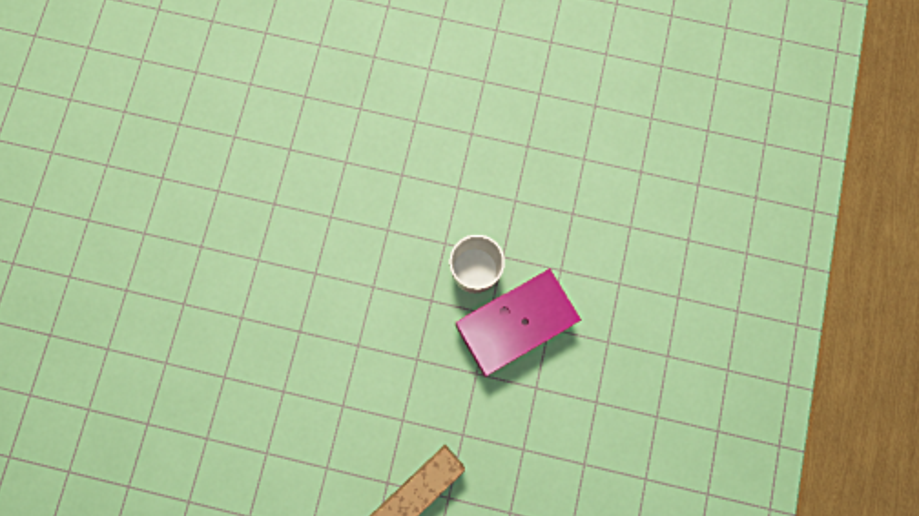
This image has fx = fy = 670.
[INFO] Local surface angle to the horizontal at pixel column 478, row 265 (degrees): 0°
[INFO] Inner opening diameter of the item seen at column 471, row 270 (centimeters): 3.5 centimetres
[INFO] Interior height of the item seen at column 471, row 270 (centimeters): 3.7 centimetres
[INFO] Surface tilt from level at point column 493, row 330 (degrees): 0°
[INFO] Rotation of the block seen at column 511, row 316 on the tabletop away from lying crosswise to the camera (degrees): 30°
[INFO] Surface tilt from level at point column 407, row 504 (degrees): 1°
